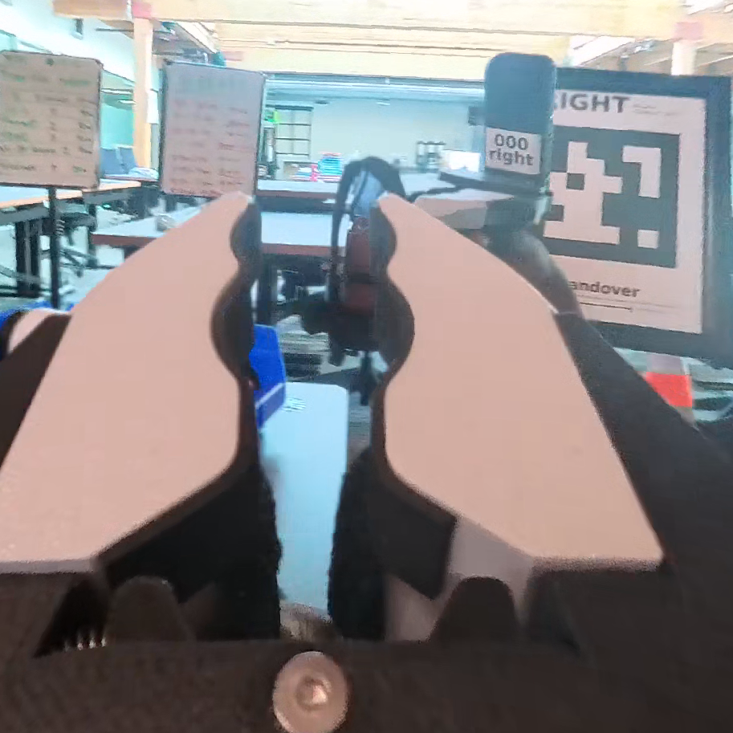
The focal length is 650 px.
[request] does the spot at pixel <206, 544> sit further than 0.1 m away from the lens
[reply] No
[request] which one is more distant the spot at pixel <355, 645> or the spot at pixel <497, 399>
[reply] The spot at pixel <497, 399>
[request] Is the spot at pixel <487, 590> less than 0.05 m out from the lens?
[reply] No
